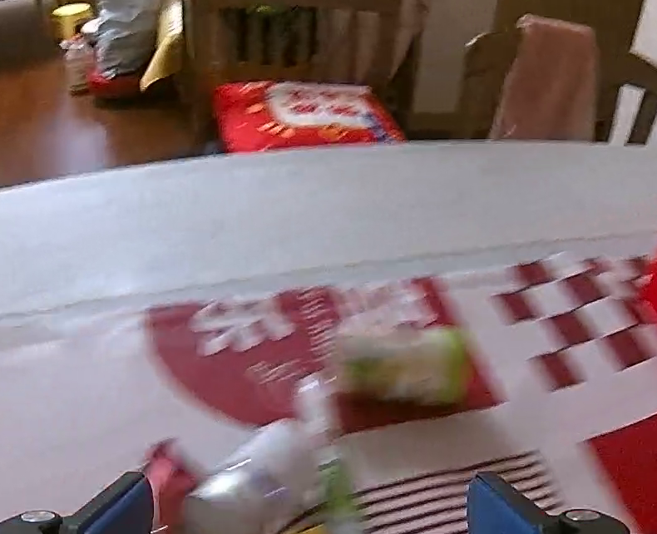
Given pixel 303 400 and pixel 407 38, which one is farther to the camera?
pixel 407 38

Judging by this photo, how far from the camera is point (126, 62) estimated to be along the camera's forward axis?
2.25 metres

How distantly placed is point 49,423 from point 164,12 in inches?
82.27

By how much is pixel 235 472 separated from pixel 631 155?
2.112ft

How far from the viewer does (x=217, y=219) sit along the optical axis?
500 millimetres

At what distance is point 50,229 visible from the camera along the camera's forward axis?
475 millimetres

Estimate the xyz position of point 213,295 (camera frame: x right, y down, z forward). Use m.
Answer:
(-0.080, 0.019, 0.429)

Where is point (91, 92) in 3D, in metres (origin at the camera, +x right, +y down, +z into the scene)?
(-0.985, -0.752, 2.421)

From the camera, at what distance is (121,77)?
2274 millimetres

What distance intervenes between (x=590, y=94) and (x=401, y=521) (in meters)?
0.99

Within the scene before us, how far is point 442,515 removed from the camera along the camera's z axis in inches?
12.03

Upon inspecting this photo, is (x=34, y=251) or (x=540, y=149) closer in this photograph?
(x=34, y=251)

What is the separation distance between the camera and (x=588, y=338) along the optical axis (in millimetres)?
420

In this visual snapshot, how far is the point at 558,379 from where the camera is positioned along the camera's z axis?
0.39 meters

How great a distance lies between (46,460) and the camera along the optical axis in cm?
30.8

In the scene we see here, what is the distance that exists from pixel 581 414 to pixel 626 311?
0.11m

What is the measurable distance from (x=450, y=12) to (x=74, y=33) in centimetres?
188.1

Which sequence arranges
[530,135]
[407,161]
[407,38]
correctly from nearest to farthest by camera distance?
[407,161] → [530,135] → [407,38]

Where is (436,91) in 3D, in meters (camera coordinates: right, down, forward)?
(0.396, -0.654, 2.222)

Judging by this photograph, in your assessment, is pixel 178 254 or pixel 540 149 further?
pixel 540 149

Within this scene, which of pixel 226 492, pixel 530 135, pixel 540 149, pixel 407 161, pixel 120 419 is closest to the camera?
pixel 226 492

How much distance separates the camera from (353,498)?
29.8 cm

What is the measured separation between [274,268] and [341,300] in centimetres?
5.8
